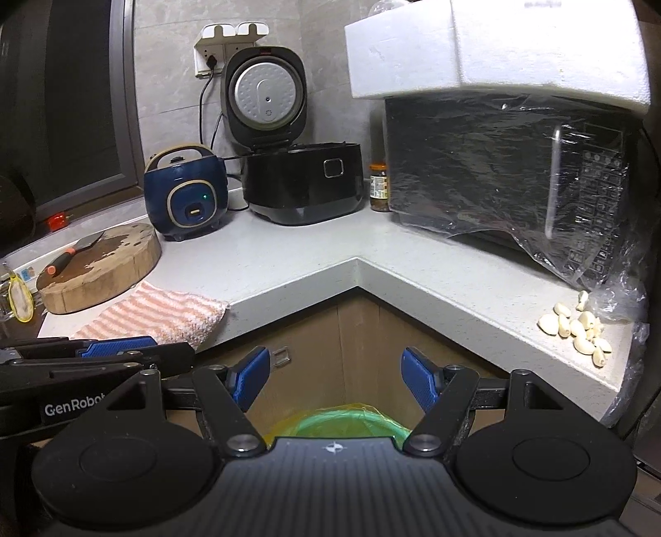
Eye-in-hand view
> Kindly provide the distance between the foam box at <496, 46> and the L-shaped white counter at <314, 264>. A rough figure will do.
43 cm.
> Kindly provide the distance between point <238, 271> and the blue cooker at <188, 198>. A rough figure will do.
28 cm.
> Kindly provide the distance between the open black rice cooker at <302, 182> and the wooden chopping block at <99, 267>. A rough figure will do.
46 cm.
> Kindly provide the distance between point <145, 475> and the plastic-wrapped microwave at <496, 165>. A rough figure will do.
49 cm.
> Kindly provide the distance between point <364, 234> and point <408, 333>. A rough figure will do.
23 cm.
> Kindly provide the distance between point <433, 122> and point <567, 285>. A rough figure will do.
34 cm.
